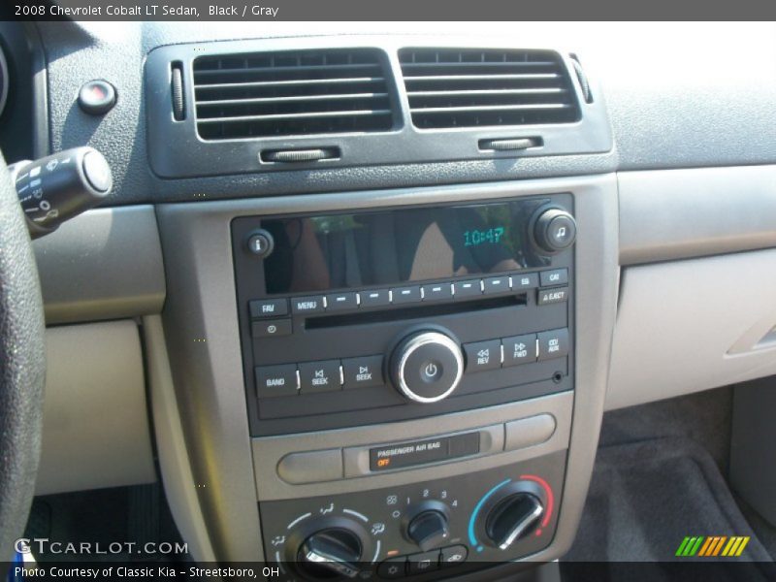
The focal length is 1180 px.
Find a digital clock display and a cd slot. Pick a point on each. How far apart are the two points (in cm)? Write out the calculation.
Digital clock display: at (399, 245), depth ≈ 65.9 cm
Cd slot: at (417, 312), depth ≈ 67.2 cm
Offset in the image plane ≈ 3.9 cm
Depth offset = 67.2 − 65.9 = 1.3 cm
Straight-line distance = √(offset in the image plane² + depth offset²) = √(3.9² + 1.3²) = 4.1 cm
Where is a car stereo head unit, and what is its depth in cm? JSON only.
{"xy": [404, 310], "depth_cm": 67.0}
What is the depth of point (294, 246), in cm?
64.7
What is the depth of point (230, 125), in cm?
64.0
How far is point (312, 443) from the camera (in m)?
0.68
